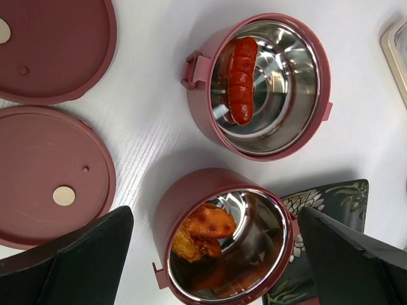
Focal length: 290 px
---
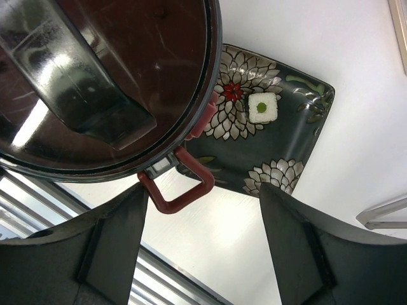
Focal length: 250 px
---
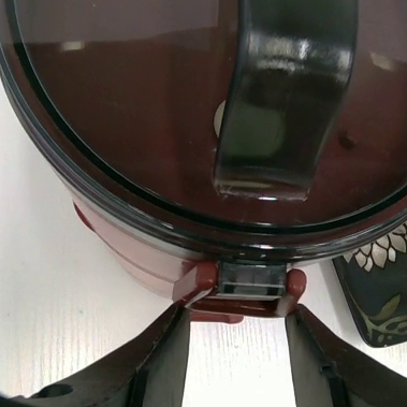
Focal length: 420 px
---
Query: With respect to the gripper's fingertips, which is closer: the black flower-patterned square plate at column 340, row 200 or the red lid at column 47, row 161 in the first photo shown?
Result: The red lid
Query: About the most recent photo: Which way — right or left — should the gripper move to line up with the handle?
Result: Right
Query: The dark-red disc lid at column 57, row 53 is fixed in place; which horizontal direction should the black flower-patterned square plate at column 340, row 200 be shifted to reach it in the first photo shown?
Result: Left
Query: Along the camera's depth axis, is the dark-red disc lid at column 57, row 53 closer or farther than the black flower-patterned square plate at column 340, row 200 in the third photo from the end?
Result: Closer
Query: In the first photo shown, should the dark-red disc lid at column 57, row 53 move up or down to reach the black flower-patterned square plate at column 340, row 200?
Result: Down
